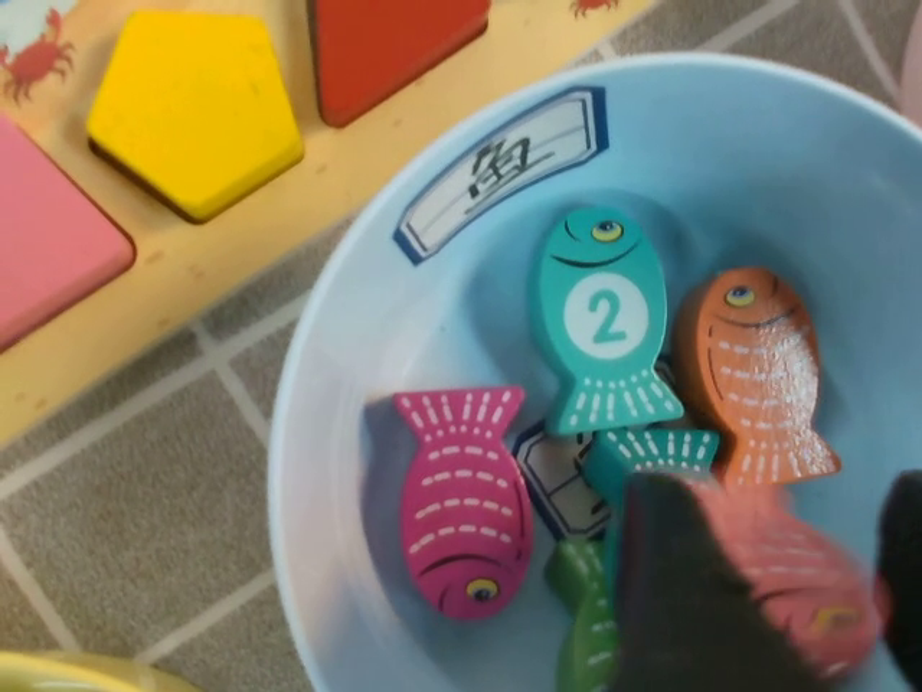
<question>Hit the orange fish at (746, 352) sideways toward the nearest side edge of the frame. Which way is that, left or right?</question>
<answer>right</answer>
<question>Which of the image's two halves, left or right, should you print if you want the part of the bowl at (744, 162) in the print?</question>
<answer>right</answer>
